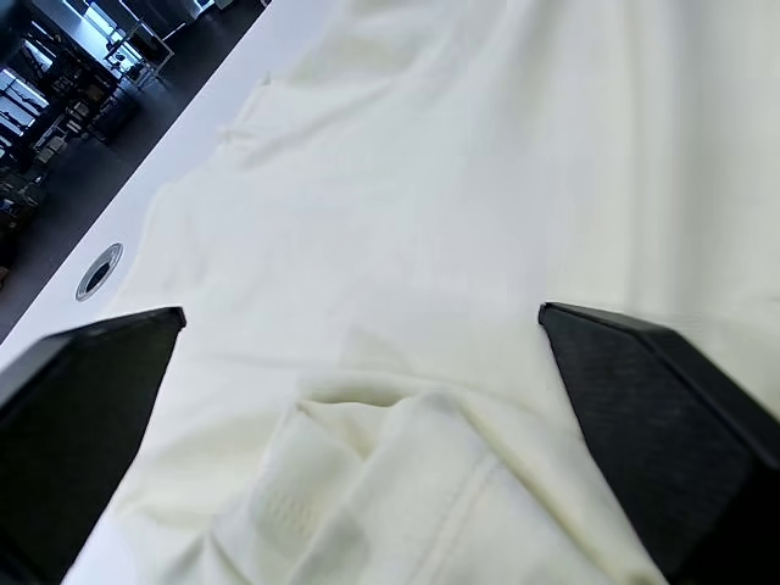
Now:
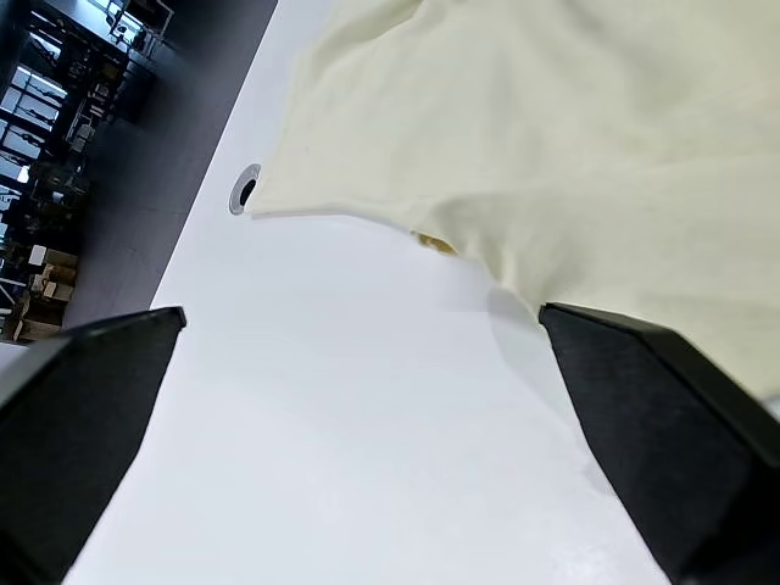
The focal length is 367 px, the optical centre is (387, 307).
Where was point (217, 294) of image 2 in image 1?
hidden
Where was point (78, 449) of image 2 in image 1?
on the gripper
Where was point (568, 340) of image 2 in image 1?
on the gripper
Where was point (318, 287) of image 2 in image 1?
hidden
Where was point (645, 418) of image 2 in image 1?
on the gripper
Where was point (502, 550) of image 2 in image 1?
out of view
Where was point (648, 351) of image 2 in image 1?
on the gripper
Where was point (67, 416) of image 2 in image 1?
on the gripper
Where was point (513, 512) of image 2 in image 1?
out of view
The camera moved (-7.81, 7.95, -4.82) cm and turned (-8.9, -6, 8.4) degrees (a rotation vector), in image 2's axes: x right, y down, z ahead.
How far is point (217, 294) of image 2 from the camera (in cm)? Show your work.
Match in image 1: hidden, so can't triangulate
Depth by eye ≈ 39.4 cm
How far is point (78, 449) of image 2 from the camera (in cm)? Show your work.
Match in image 1: it moves with the camera, so can't triangulate
Depth by eye ≈ 6.3 cm
